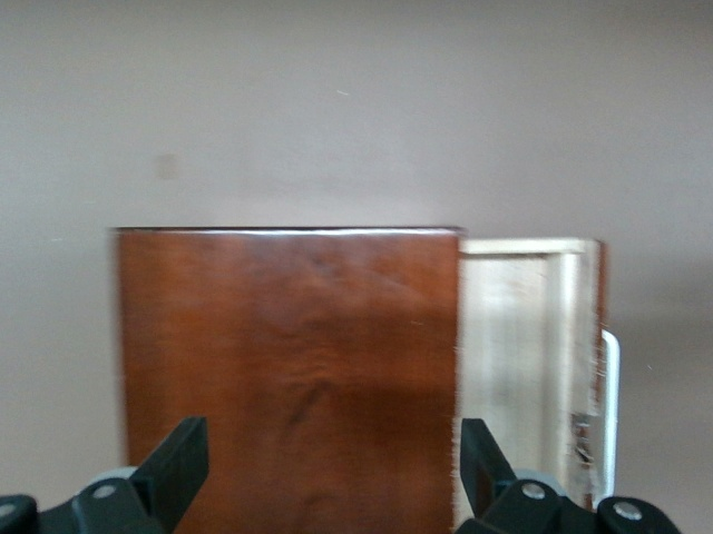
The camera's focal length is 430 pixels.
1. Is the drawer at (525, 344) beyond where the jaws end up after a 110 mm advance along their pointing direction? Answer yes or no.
yes
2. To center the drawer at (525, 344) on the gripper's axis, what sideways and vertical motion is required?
164 mm right, 26 mm down
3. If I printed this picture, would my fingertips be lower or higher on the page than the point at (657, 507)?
higher
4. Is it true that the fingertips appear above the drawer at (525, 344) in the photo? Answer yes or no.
no
